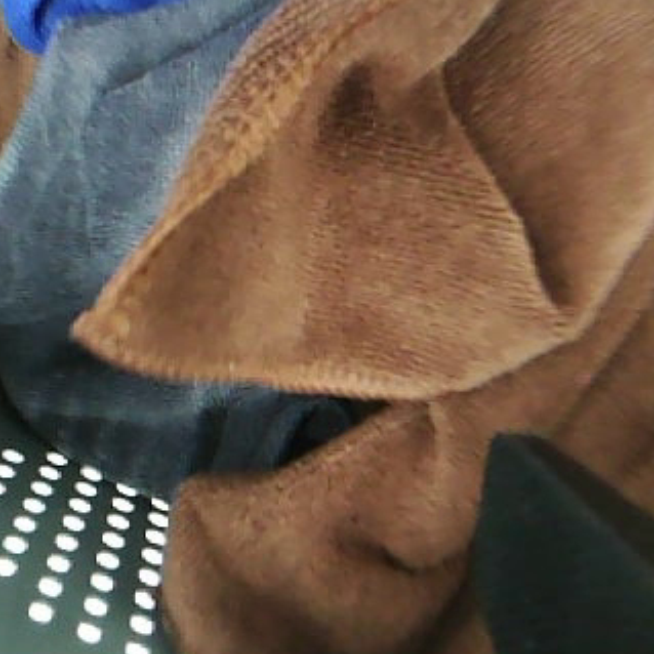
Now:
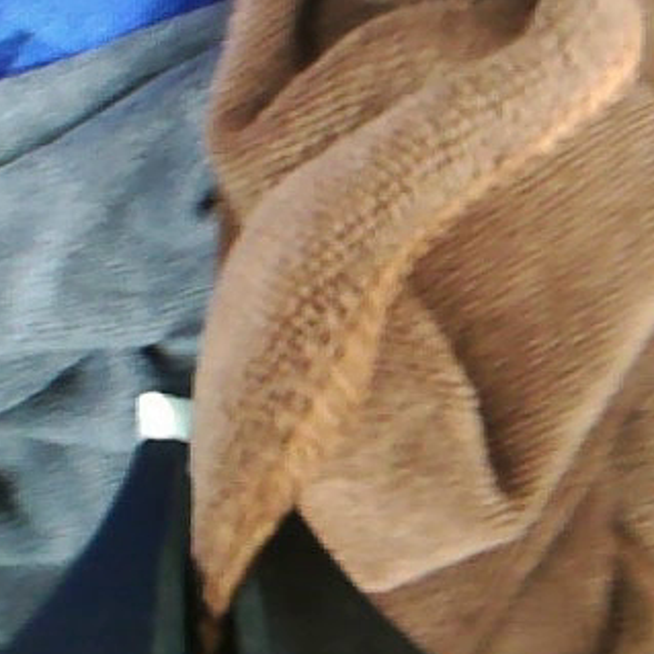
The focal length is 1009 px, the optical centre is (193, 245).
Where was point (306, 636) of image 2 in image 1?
on the gripper
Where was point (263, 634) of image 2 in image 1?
on the gripper
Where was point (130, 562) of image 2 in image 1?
on the gripper
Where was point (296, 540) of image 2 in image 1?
on the gripper
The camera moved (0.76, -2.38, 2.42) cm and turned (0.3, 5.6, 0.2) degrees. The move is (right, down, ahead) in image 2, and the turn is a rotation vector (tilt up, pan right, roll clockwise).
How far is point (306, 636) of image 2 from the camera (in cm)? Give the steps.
Same point in image 1: it moves with the camera, so can't triangulate
Depth by eye ≈ 7.7 cm
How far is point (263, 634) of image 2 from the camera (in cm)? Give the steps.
Same point in image 1: it moves with the camera, so can't triangulate
Depth by eye ≈ 7.7 cm
